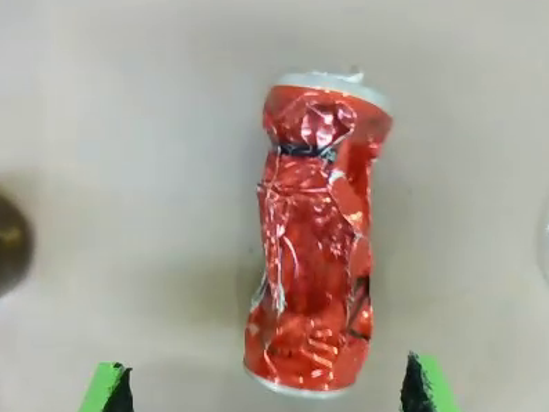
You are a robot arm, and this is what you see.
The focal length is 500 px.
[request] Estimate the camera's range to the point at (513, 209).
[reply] Around 23.9 cm
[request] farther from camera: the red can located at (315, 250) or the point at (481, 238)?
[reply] The point at (481, 238)
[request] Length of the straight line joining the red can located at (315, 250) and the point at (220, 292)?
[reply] Around 6.5 cm
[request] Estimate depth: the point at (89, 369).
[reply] Around 23.7 cm
